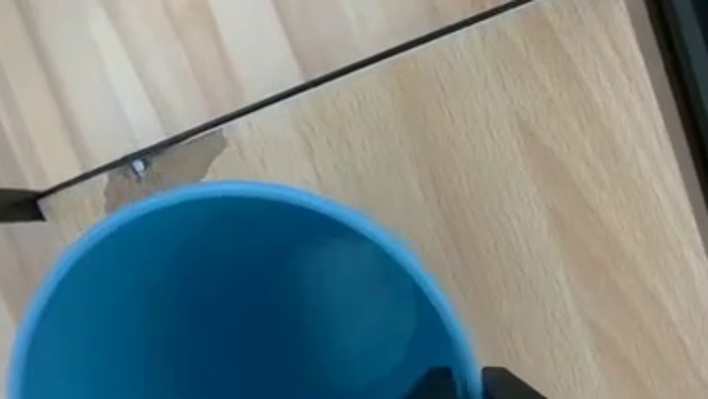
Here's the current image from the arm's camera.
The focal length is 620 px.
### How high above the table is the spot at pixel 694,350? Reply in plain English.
It's 0.0 cm up.

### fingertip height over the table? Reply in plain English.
I'd estimate 9.6 cm.

